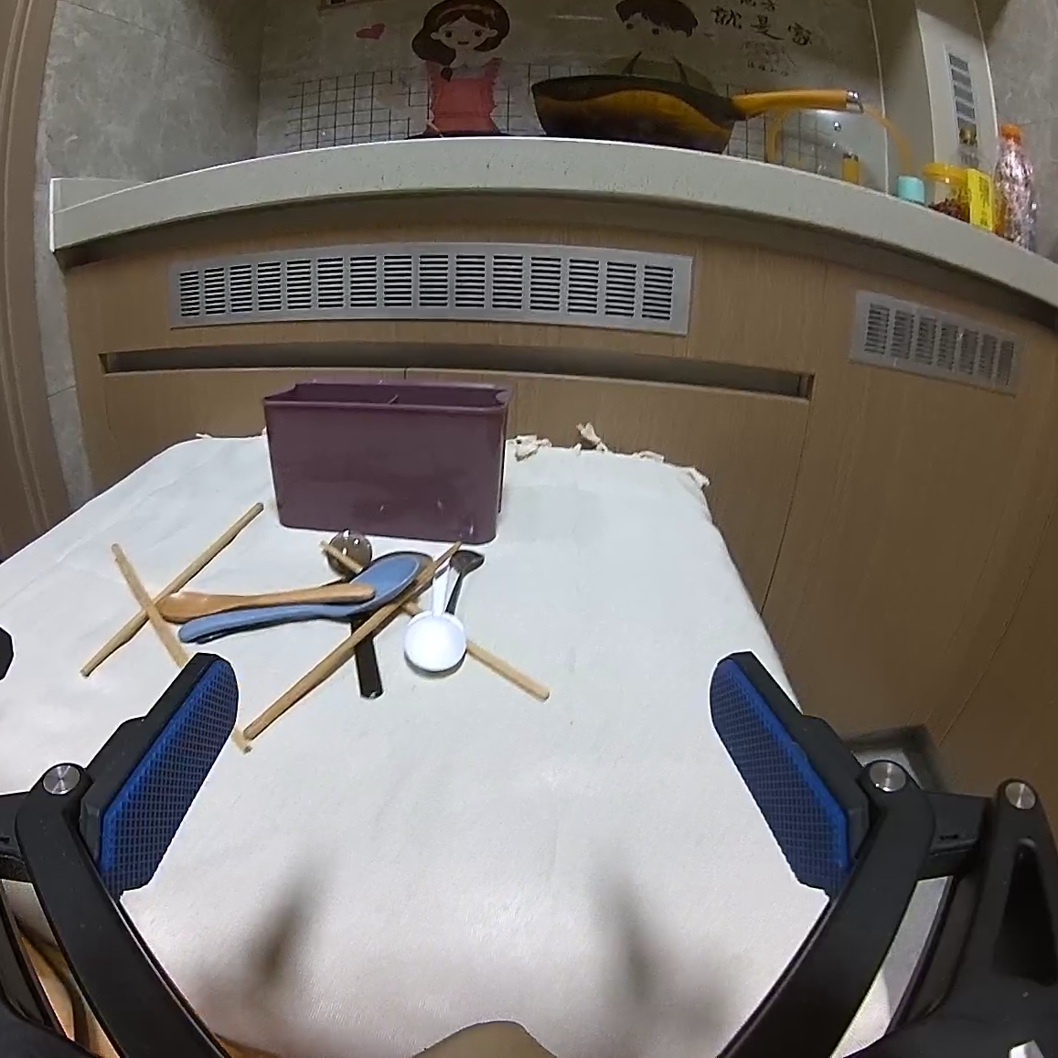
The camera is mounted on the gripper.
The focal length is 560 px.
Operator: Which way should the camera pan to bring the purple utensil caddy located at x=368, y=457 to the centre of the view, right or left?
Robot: left
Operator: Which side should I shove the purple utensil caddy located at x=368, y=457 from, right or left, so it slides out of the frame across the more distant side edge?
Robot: left
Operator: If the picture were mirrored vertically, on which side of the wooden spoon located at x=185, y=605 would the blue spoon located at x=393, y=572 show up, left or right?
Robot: right
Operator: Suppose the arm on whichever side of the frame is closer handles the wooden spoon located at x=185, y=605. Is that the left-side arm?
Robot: yes
